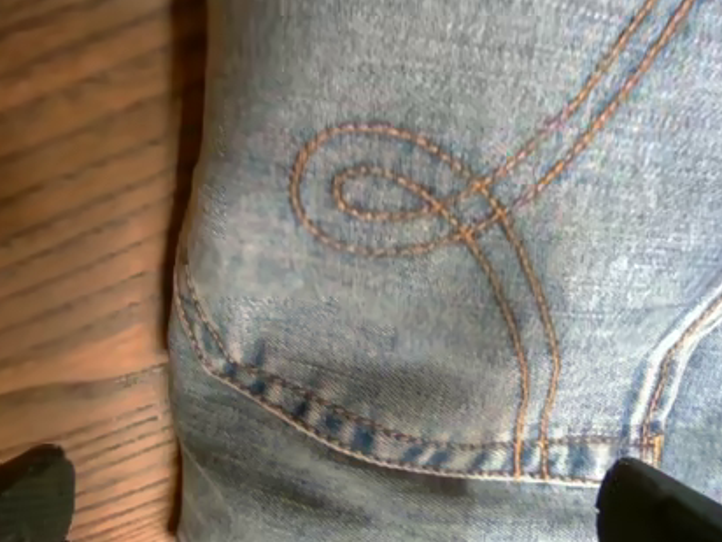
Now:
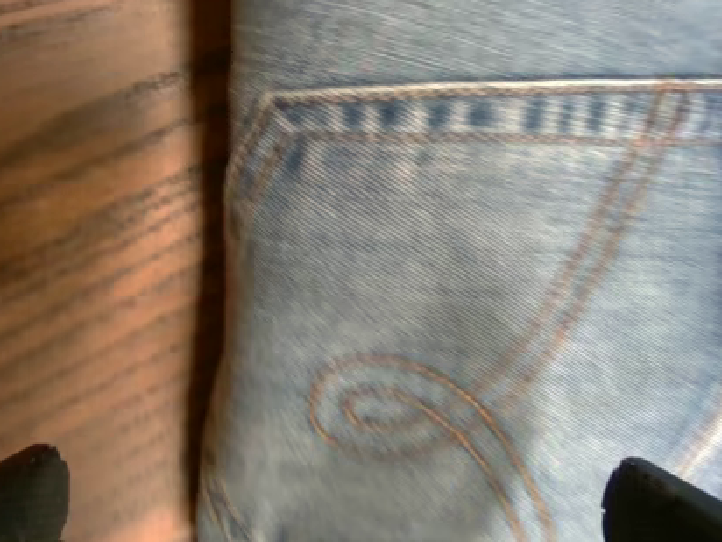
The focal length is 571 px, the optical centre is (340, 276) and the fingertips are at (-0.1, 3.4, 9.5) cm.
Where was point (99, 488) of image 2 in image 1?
[67, 294]
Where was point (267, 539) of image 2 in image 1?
[242, 350]
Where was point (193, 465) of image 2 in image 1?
[169, 275]
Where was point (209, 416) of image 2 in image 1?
[186, 216]
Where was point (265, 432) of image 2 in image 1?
[241, 217]
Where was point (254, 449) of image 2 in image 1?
[229, 240]
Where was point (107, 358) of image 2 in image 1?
[77, 141]
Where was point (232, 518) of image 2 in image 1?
[204, 325]
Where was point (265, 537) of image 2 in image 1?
[240, 348]
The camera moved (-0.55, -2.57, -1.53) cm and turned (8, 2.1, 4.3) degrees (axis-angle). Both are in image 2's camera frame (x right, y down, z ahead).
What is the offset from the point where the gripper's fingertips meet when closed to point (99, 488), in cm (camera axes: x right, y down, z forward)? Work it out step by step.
Match in image 1: (67, 294)
Lens distortion: small
With the camera's turn undone = (67, 294) rotated by (-8, -2.1, -4.3) degrees = (41, 398)
Parallax in y = 398 - 488 = -90 px
Pixels from centre = 398 - 276 = 122 px
Depth = (focal length × move down - pixels from centre × move ahead) / parallax = (571 × (-2.57) - 122 × (-1.53)) / (-90) = (-1467.47 - (-186.66)) / (-90) = -1280.81 / (-90) = 14.2 cm
Right of the camera = (x - centre x) × depth / focal length = (99 - 340) × 14.2 / 571 = -6.0 cm
Down from the camera = (y - centre y) × depth / focal length = (488 - 276) × 14.2 / 571 = 5.3 cm
Offset = (right, down, depth) - fingertips = (-6.0, 5.3, 14.2) - (-0.1, 3.4, 9.5) = (-5.9, 1.9, 4.7) cm
Between the fingers? no
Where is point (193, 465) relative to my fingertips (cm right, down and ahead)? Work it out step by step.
Match in image 1: (169, 275)
Lens distortion: small
With the camera's turn undone = (169, 275) rotated by (-8, -2.1, -4.3) degrees = (147, 370)
Parallax in y = 370 - 465 = -95 px
Pixels from centre = 370 - 276 = 94 px
Depth = (focal length × move down - pixels from centre × move ahead) / parallax = (571 × (-2.57) - 94 × (-1.53)) / (-95) = (-1467.47 - (-143.82)) / (-95) = -1323.65 / (-95) = 13.9 cm
Right of the camera = (x - centre x) × depth / focal length = (193 - 340) × 13.9 / 571 = -3.6 cm
Down from the camera = (y - centre y) × depth / focal length = (465 - 276) × 13.9 / 571 = 4.6 cm
Offset = (right, down, depth) - fingertips = (-3.6, 4.6, 13.9) - (-0.1, 3.4, 9.5) = (-3.5, 1.2, 4.4) cm
Between the fingers? no
